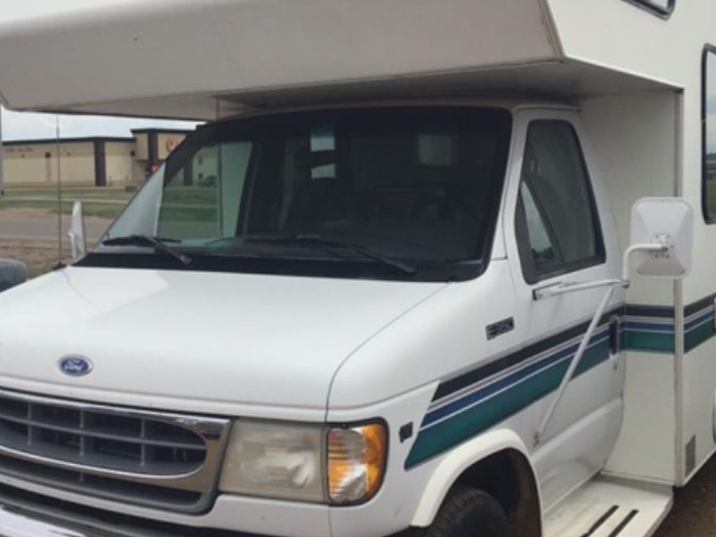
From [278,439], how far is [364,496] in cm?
29

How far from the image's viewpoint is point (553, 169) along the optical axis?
420 centimetres

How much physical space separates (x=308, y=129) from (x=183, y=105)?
0.86 meters

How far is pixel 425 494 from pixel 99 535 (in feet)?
3.40

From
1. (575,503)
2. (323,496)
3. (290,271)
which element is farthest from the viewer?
(575,503)

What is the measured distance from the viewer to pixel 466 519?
10.3 ft

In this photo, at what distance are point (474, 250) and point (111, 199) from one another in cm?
949

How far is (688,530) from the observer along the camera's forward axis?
5118 millimetres

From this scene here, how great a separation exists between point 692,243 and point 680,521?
2.13 m

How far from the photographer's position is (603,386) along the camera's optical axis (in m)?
4.41

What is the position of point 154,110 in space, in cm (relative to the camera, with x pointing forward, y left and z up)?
(498, 105, 82)

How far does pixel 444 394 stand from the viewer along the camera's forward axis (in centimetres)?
312

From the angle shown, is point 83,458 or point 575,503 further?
point 575,503

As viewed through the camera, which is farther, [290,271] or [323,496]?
[290,271]

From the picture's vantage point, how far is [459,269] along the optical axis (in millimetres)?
3444

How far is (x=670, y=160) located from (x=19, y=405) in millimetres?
3048

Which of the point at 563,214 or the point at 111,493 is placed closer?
the point at 111,493

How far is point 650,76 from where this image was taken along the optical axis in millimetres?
4162

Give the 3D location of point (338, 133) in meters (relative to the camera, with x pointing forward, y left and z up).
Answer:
(4.22, 0.09, 0.59)

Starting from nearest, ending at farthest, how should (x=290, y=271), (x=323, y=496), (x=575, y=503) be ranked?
(x=323, y=496)
(x=290, y=271)
(x=575, y=503)

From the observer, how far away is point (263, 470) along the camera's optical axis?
2857 mm

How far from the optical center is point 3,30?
14.1ft

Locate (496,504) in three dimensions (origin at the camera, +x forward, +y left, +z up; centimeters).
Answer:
(336, -47, -80)
